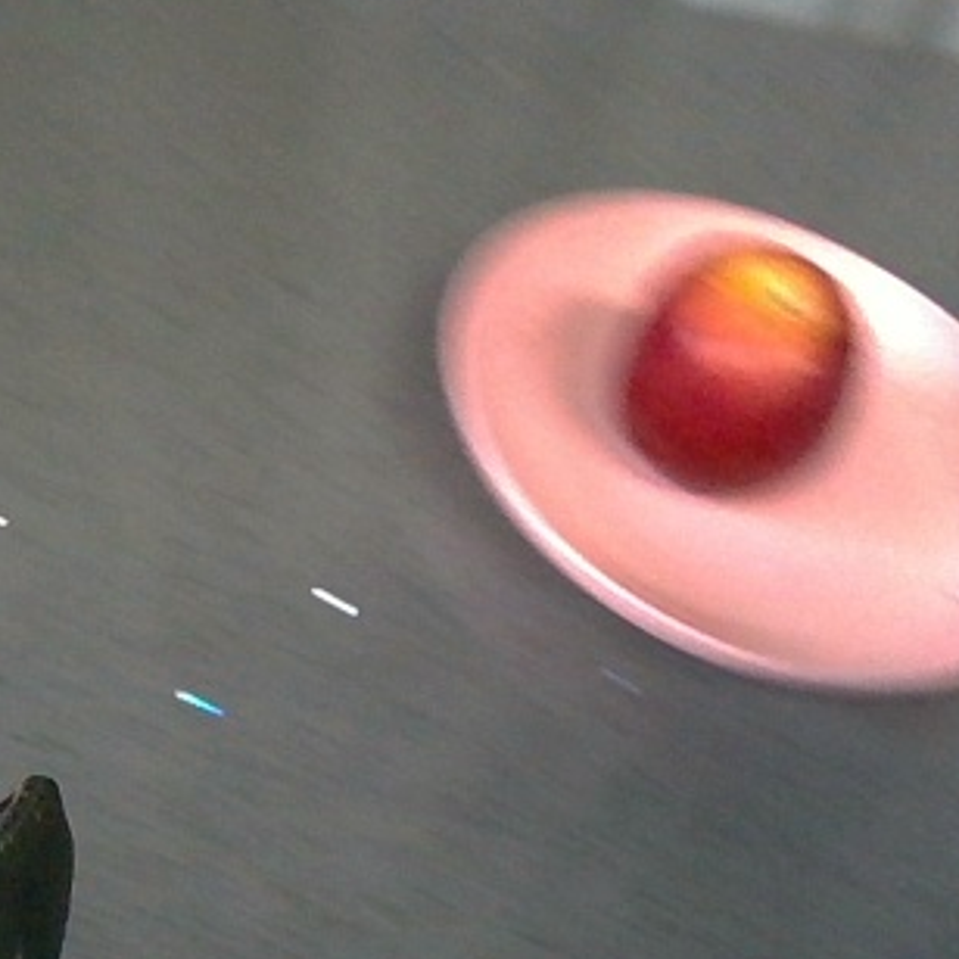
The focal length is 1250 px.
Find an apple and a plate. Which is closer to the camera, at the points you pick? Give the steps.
Apple: at (745, 344), depth ≈ 37.5 cm
Plate: at (920, 555), depth ≈ 42.6 cm
Depths: 37.5 < 42.6
Answer: apple
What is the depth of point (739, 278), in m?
0.387
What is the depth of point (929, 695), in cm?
38.8
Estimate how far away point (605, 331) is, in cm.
46.5
